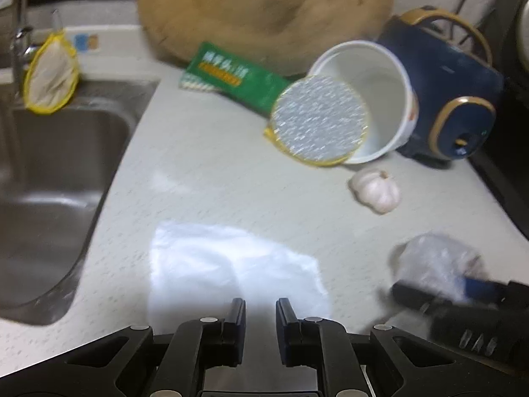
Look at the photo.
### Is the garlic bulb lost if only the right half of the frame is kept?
no

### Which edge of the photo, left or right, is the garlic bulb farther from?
left

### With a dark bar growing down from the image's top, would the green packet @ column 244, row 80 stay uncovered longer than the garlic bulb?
no

